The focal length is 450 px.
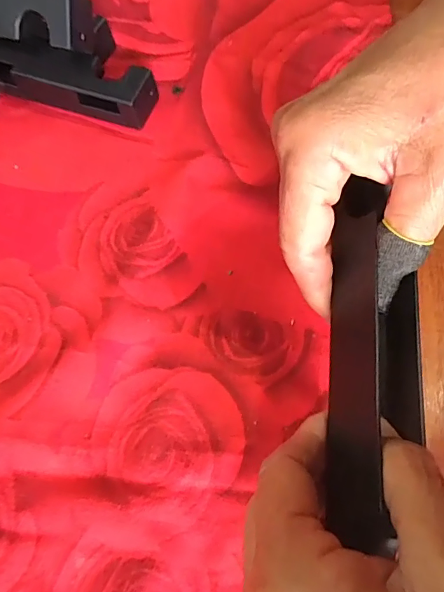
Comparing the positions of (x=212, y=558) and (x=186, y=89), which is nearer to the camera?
(x=212, y=558)

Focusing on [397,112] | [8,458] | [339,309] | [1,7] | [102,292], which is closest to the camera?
[397,112]

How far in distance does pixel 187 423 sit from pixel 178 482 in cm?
2.6

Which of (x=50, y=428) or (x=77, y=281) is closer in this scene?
(x=50, y=428)

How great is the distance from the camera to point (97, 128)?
0.296m

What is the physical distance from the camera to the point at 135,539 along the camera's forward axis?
0.204m

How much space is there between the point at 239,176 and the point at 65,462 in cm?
17.6

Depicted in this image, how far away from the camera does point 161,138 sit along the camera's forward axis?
11.29 inches

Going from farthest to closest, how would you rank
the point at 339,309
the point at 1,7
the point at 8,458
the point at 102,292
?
the point at 1,7
the point at 102,292
the point at 8,458
the point at 339,309

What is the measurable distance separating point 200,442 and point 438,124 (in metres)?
0.169

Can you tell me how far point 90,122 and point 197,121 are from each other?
71 mm

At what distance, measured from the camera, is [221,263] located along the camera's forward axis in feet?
0.836

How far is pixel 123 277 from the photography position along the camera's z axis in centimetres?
24.6

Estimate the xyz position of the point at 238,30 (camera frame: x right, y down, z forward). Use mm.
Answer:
(14, -189, 312)

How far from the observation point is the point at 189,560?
0.661ft

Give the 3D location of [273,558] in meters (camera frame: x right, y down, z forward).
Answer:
(0.016, 0.072, 0.127)

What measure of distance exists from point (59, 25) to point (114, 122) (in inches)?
2.27

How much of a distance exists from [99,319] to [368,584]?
0.172 metres

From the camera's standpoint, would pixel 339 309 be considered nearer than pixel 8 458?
Yes

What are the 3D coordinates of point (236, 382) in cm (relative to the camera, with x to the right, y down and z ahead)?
(1.0, 4.2, 22.9)

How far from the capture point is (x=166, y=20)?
12.77 inches

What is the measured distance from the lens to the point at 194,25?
0.317m

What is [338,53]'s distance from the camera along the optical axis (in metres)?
0.304
